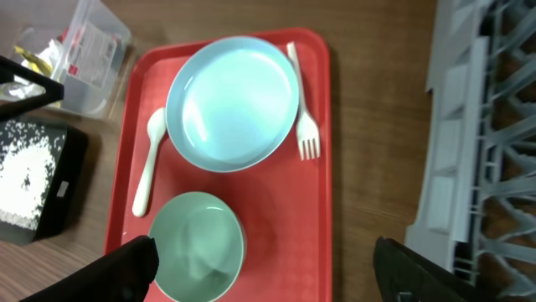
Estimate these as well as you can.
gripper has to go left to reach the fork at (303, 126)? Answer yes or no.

no

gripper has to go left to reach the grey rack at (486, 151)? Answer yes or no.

no

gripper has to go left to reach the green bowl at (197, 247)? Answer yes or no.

yes

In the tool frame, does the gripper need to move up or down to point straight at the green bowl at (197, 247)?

down

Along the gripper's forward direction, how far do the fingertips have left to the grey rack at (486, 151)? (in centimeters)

17.5 centimeters

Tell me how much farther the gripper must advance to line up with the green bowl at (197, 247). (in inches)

7.5 inches

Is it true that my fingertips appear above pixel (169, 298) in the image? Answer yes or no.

yes

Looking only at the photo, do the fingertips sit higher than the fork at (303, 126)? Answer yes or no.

no

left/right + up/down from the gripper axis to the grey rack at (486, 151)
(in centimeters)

right 22.0 centimeters, down 4.2 centimeters

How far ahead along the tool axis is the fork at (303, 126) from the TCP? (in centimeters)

24.2 centimeters

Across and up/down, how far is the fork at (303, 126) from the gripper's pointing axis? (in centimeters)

right 4.5 centimeters, down 4.0 centimeters

